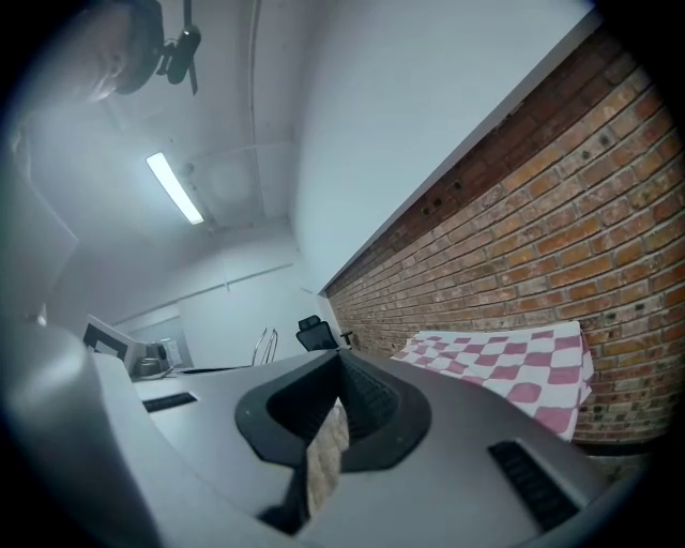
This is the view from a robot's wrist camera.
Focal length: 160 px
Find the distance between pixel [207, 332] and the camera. Approximately 83.6in
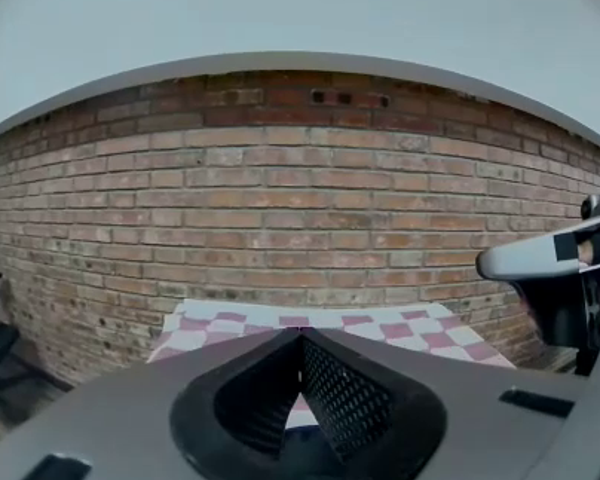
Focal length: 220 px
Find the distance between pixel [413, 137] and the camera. Approximately 22.7in
